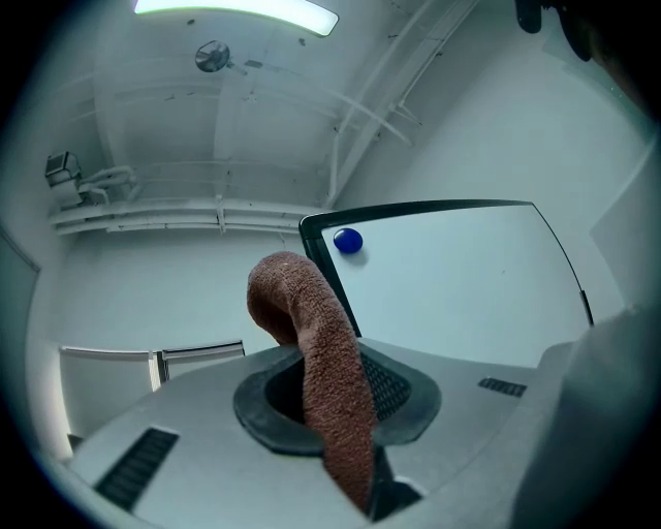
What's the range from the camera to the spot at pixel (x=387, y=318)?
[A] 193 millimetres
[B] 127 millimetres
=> [B] 127 millimetres
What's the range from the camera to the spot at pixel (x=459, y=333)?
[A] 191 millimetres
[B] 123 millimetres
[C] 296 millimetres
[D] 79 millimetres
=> [B] 123 millimetres
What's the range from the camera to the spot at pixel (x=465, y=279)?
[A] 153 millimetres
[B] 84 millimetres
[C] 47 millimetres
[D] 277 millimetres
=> [A] 153 millimetres
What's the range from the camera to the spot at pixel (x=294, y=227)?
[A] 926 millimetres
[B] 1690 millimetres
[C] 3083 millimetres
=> [B] 1690 millimetres
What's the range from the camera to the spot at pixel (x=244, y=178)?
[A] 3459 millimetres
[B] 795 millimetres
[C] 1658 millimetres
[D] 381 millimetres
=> [C] 1658 millimetres
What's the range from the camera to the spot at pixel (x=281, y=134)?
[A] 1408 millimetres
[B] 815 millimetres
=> [A] 1408 millimetres
